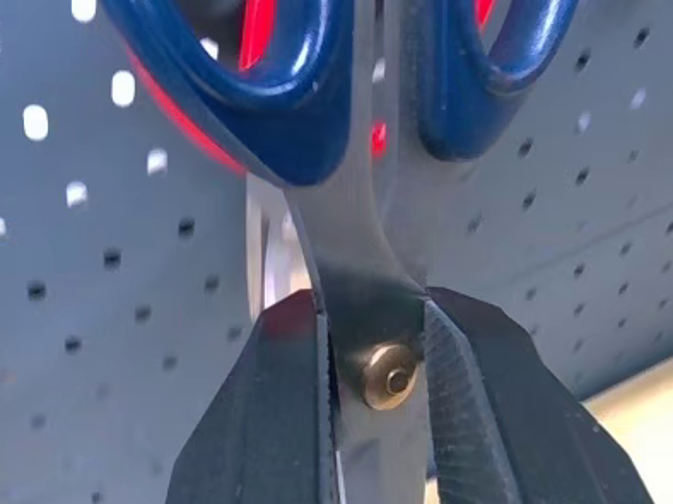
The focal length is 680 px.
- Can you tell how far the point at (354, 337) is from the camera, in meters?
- 0.098 m.
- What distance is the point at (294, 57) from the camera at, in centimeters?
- 7.6 cm.
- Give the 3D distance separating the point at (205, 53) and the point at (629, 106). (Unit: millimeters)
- 217 mm.
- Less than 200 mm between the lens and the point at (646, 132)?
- No.
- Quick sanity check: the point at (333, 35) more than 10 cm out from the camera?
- No.
